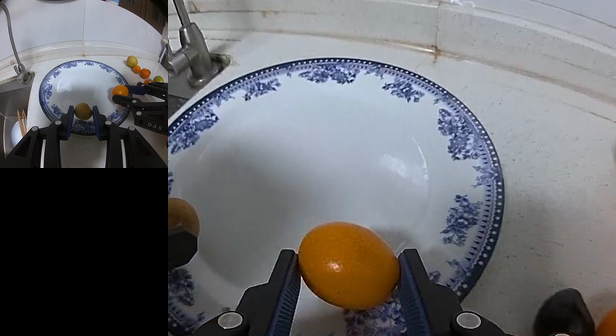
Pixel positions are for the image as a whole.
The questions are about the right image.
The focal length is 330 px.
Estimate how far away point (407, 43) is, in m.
0.279
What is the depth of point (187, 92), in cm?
29.9
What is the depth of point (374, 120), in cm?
20.8
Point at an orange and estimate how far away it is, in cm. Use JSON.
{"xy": [350, 266], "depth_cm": 10.5}
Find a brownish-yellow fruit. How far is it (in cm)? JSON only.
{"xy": [171, 216], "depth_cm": 13.2}
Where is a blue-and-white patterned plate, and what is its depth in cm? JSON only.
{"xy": [472, 149], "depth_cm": 17.5}
